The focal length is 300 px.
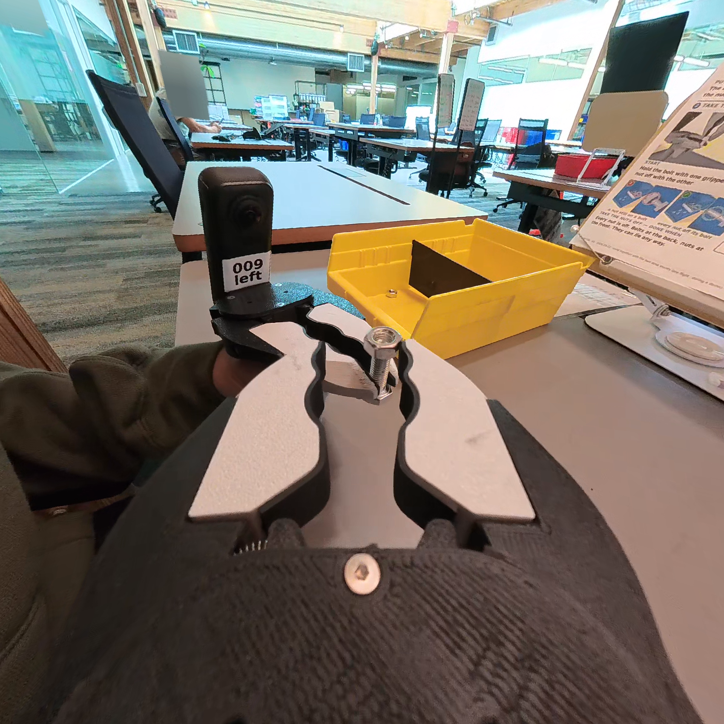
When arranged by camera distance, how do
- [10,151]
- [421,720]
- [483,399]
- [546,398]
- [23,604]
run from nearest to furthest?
1. [421,720]
2. [483,399]
3. [23,604]
4. [546,398]
5. [10,151]

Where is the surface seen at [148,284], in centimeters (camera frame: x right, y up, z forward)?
(-146.2, 53.0, 207.9)

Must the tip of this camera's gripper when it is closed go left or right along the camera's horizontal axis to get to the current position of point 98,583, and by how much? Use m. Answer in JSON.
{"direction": "left", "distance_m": 0.045}

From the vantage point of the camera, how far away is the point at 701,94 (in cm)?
34.9

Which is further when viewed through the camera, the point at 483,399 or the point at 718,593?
the point at 718,593

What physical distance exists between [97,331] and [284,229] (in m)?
1.608

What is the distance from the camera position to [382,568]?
0.167 feet

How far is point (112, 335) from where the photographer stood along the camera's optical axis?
1607 millimetres

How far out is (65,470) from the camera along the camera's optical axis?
0.215 metres

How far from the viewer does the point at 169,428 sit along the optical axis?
23.1 cm

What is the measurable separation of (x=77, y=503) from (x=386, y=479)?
0.246 meters

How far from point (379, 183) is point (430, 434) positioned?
127.8 centimetres

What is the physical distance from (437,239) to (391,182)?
2.679ft

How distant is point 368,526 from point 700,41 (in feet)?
27.780

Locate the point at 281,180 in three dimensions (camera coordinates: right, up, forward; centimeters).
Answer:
(-29.1, 66.0, 110.4)

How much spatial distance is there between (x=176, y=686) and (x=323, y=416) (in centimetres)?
26.0

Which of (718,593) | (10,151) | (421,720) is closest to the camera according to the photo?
(421,720)

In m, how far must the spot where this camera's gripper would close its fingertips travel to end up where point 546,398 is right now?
0.283

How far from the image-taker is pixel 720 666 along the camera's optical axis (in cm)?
17.0

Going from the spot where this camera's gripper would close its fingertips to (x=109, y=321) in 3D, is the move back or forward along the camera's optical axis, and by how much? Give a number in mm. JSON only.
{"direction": "forward", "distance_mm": 1566}

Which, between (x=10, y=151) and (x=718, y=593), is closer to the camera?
(x=718, y=593)

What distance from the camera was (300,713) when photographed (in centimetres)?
3.7

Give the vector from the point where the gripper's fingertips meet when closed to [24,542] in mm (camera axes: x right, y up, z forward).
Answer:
(-168, -98, 7)

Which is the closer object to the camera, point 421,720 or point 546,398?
point 421,720

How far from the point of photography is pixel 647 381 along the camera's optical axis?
366 mm

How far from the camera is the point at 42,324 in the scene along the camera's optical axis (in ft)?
5.411

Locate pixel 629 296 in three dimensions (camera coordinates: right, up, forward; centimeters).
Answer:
(48.6, 11.8, 55.2)
